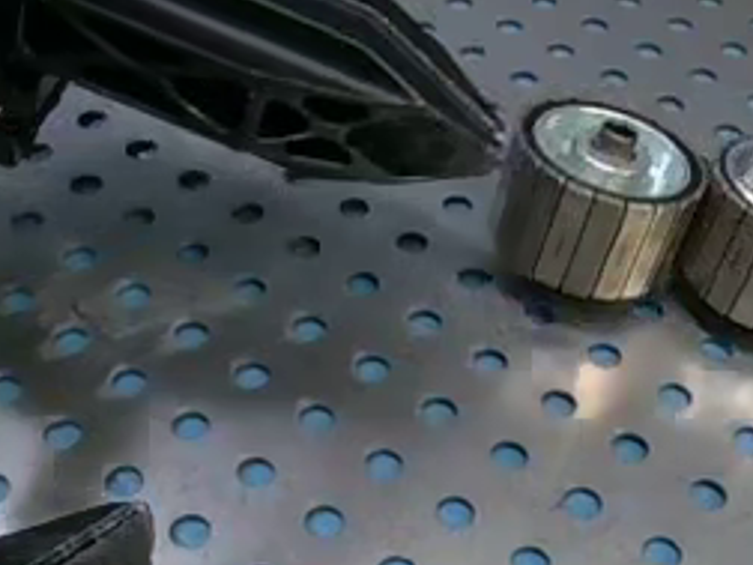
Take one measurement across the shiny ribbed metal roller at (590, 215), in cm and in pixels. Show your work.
Actual span: about 3.7 cm
Edge pixels: (564, 294), (625, 113)
Span in the image = sqrt((625 - 564)^2 + (294 - 113)^2) = 191 px
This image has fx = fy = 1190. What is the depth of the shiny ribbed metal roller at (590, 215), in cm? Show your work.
Depth = focal length * actual span / span in the image = 1190 * 3.7 / 191 = 23.1 cm
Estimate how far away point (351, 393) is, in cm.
21.5
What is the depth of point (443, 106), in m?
0.191
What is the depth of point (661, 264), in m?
0.232
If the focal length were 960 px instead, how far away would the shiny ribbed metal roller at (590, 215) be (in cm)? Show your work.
Depth = focal length * actual span / span in the image = 960 * 3.7 / 191 = 18.6 cm
